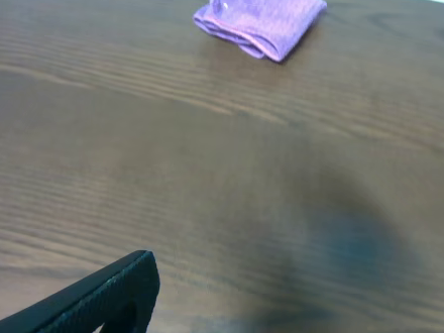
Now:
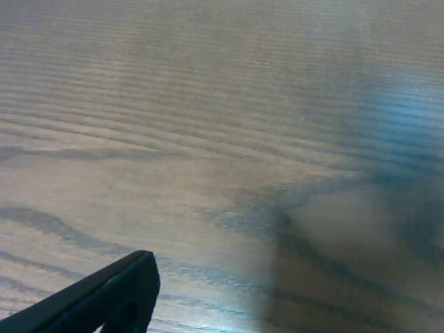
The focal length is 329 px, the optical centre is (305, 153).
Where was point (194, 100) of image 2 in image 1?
[165, 227]
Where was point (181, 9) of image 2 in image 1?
[164, 139]
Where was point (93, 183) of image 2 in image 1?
hidden
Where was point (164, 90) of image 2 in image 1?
[140, 215]
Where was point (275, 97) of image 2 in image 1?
[237, 230]
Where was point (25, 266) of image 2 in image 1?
out of view
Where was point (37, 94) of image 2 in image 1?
[17, 207]
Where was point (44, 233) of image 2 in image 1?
out of view
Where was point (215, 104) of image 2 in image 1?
[184, 232]
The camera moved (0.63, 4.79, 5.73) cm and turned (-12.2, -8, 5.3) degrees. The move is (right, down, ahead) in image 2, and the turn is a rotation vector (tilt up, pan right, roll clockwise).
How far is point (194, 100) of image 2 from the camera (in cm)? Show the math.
Match in image 1: (165, 227)
Lens distortion: small
Without the rotation = (165, 227) rotated by (12.2, 8, -5.3) degrees = (223, 164)
Parallax in y = 164 - 100 = 64 px
Pixels from centre = 164 - 153 = 11 px
Depth = (focal length * move down - pixels from centre * move ahead) / parallax = (329 * 4.79 - 11 * 5.73) / 64 = (1575.91 - 63.03) / 64 = 1512.88 / 64 = 23.6 cm
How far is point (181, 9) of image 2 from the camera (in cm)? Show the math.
Match in image 1: (164, 139)
Lens distortion: small
Without the rotation = (164, 139) rotated by (12.2, 8, -5.3) degrees = (209, 80)
Parallax in y = 80 - 9 = 71 px
Pixels from centre = 80 - 153 = -73 px
Depth = (focal length * move down - pixels from centre * move ahead) / parallax = (329 * 4.79 - (-73) * 5.73) / 71 = (1575.91 - (-418.29)) / 71 = 1994.2 / 71 = 28.1 cm
